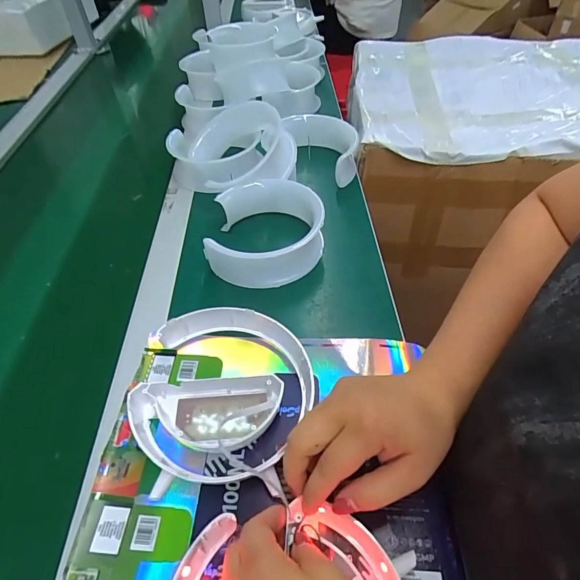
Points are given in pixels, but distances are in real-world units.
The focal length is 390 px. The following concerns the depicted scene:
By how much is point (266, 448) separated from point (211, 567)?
0.089 metres

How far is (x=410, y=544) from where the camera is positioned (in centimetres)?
27.9

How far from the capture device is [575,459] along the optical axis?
169 millimetres

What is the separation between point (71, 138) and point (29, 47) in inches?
10.94

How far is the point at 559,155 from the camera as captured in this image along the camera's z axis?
53.9 cm

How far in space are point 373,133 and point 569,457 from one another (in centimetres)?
52.0

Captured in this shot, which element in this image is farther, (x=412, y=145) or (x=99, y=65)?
(x=99, y=65)

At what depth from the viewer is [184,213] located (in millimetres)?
546

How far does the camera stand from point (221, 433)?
0.333 metres

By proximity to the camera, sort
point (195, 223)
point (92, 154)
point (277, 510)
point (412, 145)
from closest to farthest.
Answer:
1. point (277, 510)
2. point (195, 223)
3. point (412, 145)
4. point (92, 154)

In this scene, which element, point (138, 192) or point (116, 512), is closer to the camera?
point (116, 512)

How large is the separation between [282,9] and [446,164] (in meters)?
0.815

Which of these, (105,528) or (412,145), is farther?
(412,145)

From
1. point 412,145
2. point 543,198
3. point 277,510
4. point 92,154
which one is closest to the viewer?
point 277,510

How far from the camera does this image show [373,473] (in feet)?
0.850

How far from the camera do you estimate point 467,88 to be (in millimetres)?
691

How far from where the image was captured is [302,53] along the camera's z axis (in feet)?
2.640

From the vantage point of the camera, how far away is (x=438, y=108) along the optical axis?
0.652 metres

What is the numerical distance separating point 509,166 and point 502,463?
0.478m

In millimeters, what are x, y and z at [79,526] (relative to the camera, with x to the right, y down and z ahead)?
(-155, 174, 288)

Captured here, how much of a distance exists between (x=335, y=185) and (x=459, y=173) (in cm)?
18.3

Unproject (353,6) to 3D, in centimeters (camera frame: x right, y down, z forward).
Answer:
(23.9, -105.9, 146.0)

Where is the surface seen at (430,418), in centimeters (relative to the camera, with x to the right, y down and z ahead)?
(9.5, 8.6, 26.3)
